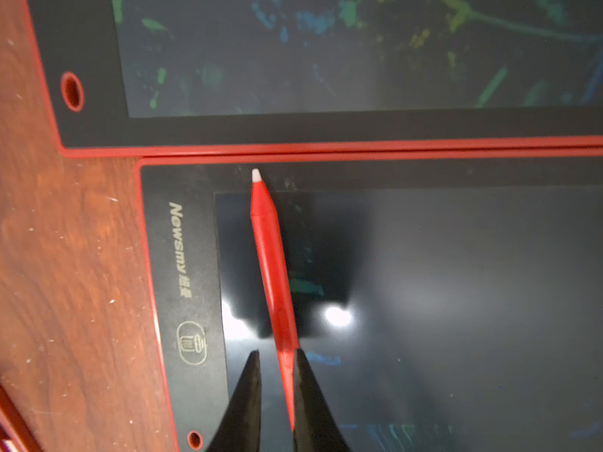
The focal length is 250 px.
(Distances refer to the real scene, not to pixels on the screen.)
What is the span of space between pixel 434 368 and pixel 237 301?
0.088 metres

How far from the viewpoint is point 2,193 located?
8.4cm

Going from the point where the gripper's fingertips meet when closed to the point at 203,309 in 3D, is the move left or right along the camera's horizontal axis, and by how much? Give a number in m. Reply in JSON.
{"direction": "left", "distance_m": 0.033}

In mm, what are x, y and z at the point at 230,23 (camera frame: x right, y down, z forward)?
(-22, -57, 74)

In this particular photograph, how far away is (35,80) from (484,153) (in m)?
0.150

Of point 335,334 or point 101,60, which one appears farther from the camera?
point 335,334

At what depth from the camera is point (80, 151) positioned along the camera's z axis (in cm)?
8.0

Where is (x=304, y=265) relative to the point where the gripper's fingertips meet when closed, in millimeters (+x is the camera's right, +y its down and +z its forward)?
(8, -36, 1)

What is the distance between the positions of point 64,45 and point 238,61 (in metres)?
0.054

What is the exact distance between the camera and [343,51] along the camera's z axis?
0.257 feet

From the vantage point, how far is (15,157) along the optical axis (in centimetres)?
8.1

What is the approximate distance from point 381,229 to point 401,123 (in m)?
0.034

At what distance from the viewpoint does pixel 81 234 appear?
9.0cm

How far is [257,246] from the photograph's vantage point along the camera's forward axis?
86 millimetres

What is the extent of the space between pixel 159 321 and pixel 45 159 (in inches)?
2.72

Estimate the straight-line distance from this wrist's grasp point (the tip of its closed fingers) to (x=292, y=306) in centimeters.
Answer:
2.3

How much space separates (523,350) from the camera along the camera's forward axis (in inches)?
4.40

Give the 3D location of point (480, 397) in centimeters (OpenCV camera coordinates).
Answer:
(7.8, 7.0, 11.8)

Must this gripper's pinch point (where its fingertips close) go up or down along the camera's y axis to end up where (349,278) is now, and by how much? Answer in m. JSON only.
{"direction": "up", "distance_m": 0.031}

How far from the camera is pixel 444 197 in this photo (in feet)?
0.304

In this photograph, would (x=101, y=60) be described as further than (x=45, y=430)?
No

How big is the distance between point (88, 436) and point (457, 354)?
0.574 feet

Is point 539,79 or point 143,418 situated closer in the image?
point 539,79

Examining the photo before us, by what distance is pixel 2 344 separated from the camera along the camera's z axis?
0.331ft

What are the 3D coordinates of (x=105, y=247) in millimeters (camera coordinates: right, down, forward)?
(-75, 8, 92)
